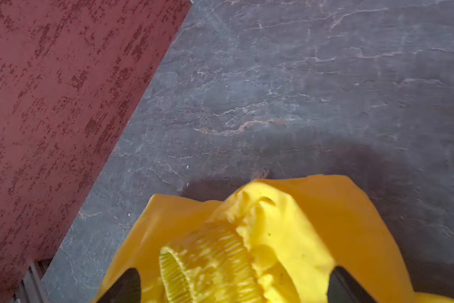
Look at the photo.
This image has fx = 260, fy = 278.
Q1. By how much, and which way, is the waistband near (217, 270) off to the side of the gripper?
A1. Left by 0.7 cm

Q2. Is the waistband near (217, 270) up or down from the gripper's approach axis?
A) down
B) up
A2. A)

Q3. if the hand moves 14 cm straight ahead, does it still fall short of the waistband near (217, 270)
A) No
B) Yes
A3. A)

